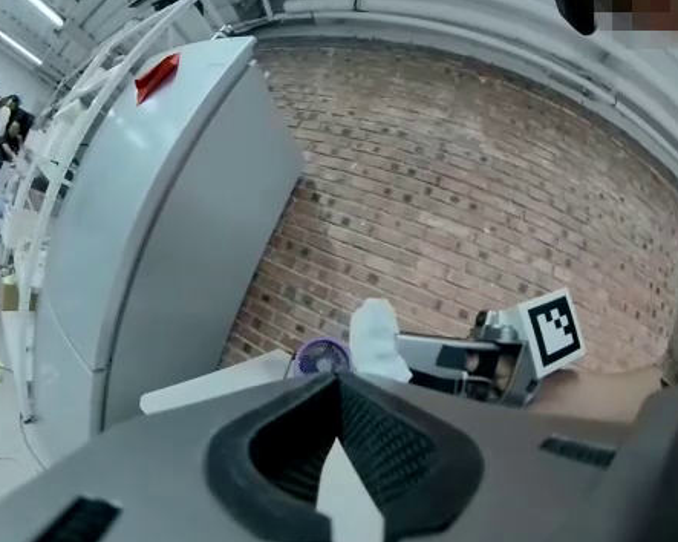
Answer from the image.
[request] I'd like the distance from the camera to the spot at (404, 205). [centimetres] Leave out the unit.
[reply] 86.3
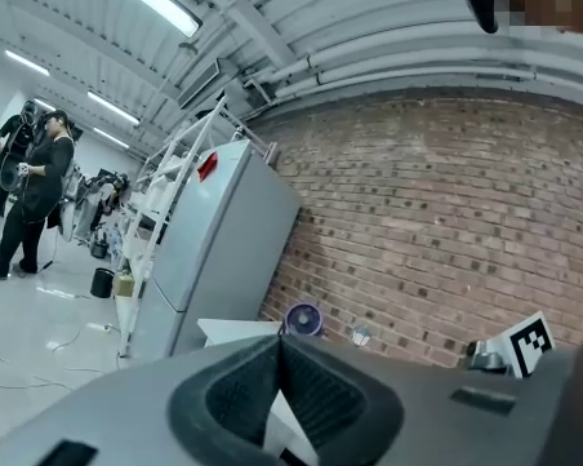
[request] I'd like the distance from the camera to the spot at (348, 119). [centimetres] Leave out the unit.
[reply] 136.0
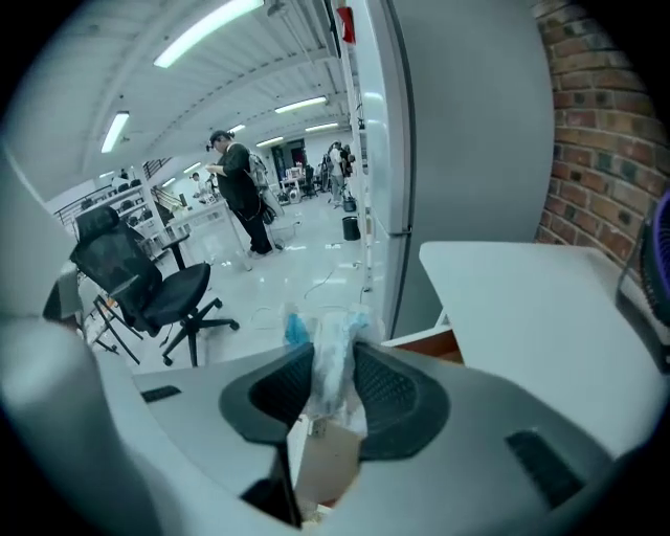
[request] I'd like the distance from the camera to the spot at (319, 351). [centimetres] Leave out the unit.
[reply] 10.2
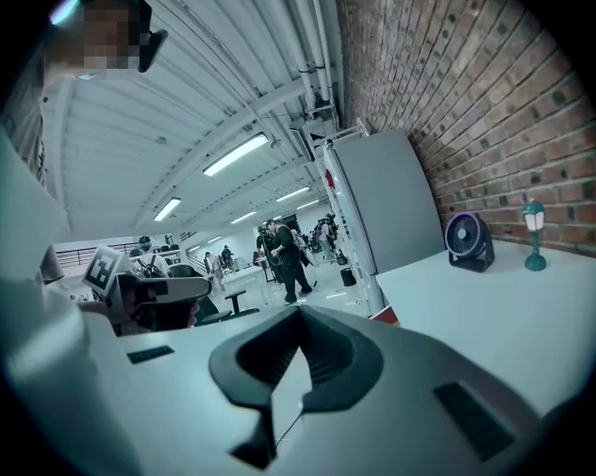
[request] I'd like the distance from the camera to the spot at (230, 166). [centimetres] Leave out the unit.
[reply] 259.2
